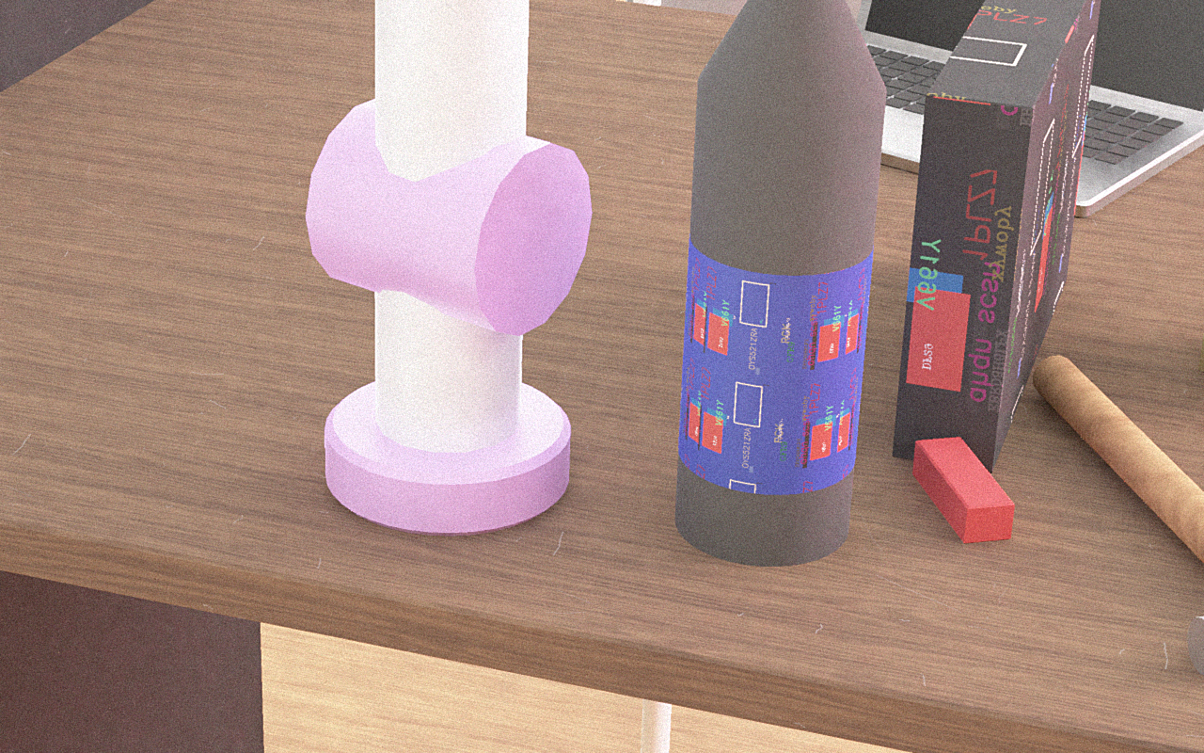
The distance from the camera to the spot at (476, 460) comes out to 1.24 m.
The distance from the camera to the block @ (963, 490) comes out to 1.26 m.
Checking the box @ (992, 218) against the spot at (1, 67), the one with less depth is the box @ (992, 218).
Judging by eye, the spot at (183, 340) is 1.44 m from the camera.
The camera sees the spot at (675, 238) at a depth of 1.61 m.
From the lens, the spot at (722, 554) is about 1.23 m away.
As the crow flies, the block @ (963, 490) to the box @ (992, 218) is 0.14 m.
